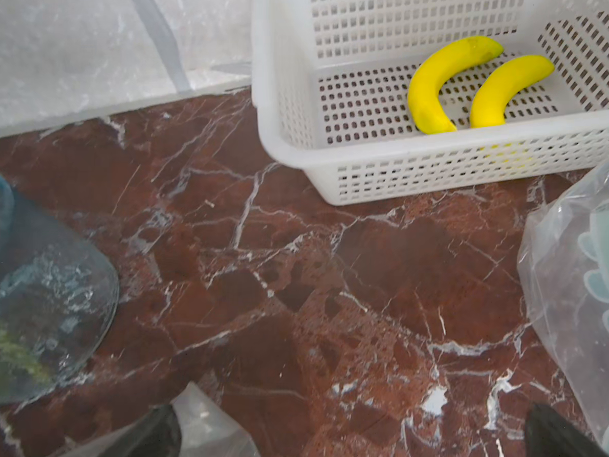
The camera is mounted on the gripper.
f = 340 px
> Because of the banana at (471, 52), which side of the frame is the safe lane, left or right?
Left.
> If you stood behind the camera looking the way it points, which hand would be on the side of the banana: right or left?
Right.
